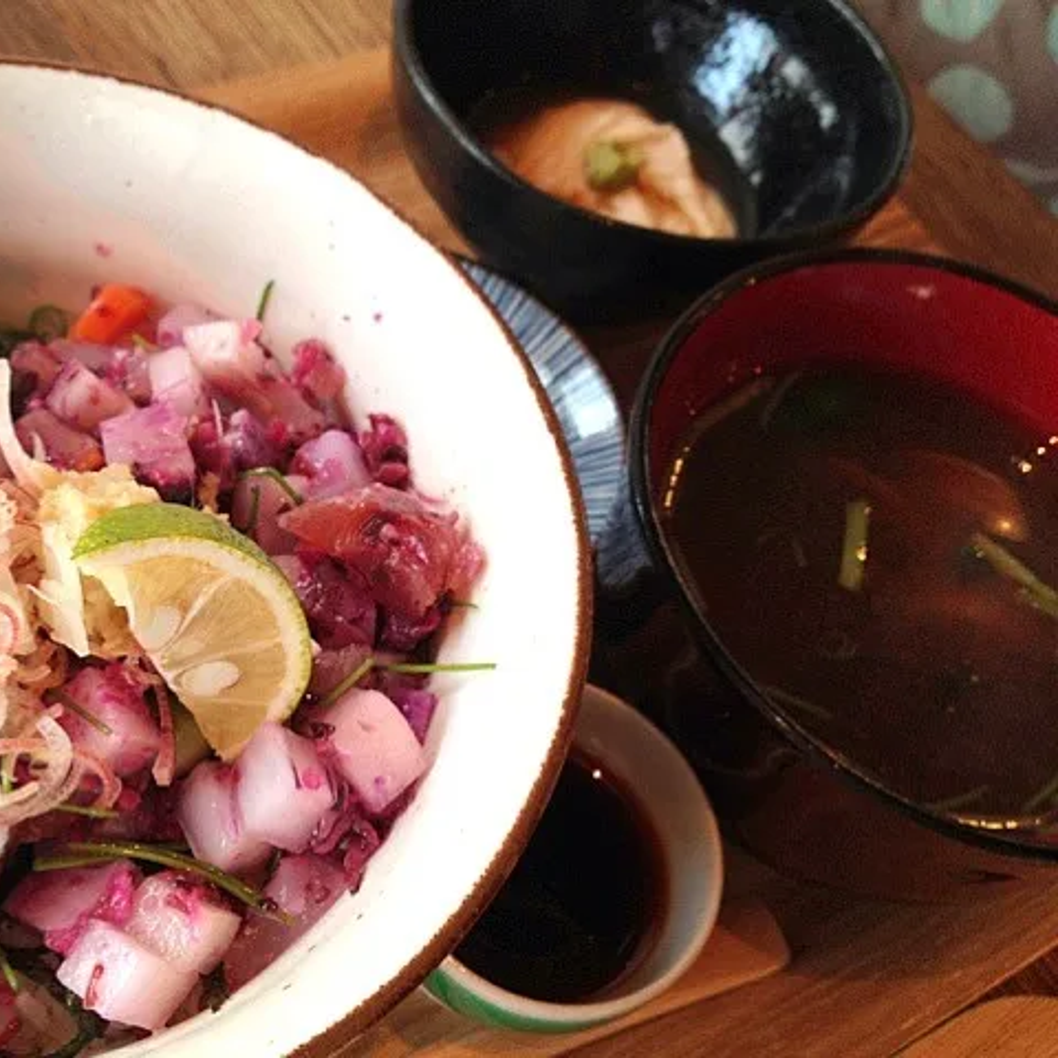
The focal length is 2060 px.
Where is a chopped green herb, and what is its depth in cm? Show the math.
Location: (155, 858)
Edge pixels: (36, 860), (276, 911)
Span in the image = √((276 − 36)² + (911 − 860)²) = 245 px
Physical span ≈ 3.7 cm
Distance from the camera = focal length × physical span / span in the image = 2060 × 3.7 / 245 = 31.1 cm
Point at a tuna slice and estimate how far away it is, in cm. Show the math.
Location: (391, 545)
Edge pixels: (296, 508), (472, 578)
Span in the image = √((472 − 296)² + (578 − 508)²) = 189 px
Physical span ≈ 3.0 cm
Distance from the camera = focal length × physical span / span in the image = 2060 × 3.0 / 189 = 32.7 cm
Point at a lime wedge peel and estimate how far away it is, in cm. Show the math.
Location: (206, 616)
Edge pixels: (120, 510), (287, 717)
Span in the image = √((287 − 120)² + (717 − 510)²) = 266 px
Physical span ≈ 3.9 cm
Distance from the camera = focal length × physical span / span in the image = 2060 × 3.9 / 266 = 30.2 cm
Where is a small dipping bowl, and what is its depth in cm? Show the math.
Location: (677, 865)
Edge pixels: (549, 1032), (682, 759)
Span in the image = √((682 − 549)² + (1032 − 759)²) = 304 px
Physical span ≈ 5.2 cm
Distance from the camera = focal length × physical span / span in the image = 2060 × 5.2 / 304 = 35.2 cm
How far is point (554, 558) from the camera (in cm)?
30.8
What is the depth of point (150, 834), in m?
0.314
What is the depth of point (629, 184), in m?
0.458
